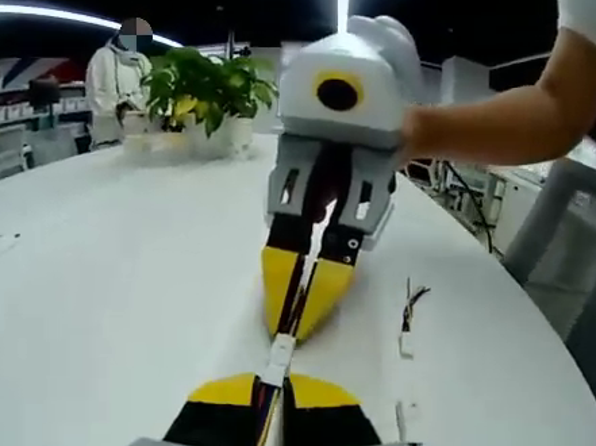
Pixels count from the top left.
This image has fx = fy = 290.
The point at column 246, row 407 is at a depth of 2.9 inches.
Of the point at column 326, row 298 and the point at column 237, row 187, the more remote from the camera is the point at column 237, row 187.
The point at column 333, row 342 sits 6.3 inches from the camera.
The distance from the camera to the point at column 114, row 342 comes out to 5.2 inches.
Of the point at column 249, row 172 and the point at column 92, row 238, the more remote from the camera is the point at column 249, row 172.
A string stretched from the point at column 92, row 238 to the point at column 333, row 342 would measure 10.4 inches.
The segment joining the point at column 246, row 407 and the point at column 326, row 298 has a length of 3.2 inches.
